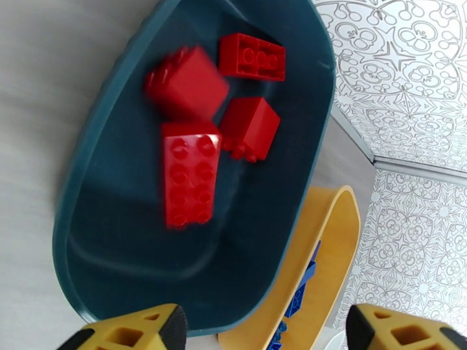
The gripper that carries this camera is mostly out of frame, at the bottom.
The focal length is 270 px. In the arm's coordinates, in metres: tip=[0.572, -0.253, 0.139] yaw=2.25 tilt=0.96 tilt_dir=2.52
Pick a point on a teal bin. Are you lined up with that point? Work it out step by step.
Teal bin: pixel (120, 259)
Where the gripper would land, going straight down: (113, 242)
Offset right in the picture ~ 0.001 m
Offset up in the picture ~ -0.014 m
Picture right, in the arm's axes = (cos(yaw), sin(yaw)) = (cos(2.25), sin(2.25)) = (-0.628, 0.778)
Picture up, in the arm's axes = (-sin(yaw), cos(yaw)) = (-0.778, -0.628)
Move = offset right * picture right + offset up * picture up = 0.001 * (-0.628, 0.778) + (-0.014) * (-0.778, -0.628) = (0.010, 0.010) m
Target = tip + move = (0.572, -0.253) + (0.010, 0.010) = (0.582, -0.243) m
Length of the move = sqrt(0.010**2 + 0.010**2) = 0.014 m
Lined up (within 0.02 m)? 0.014 < 0.02, so yes
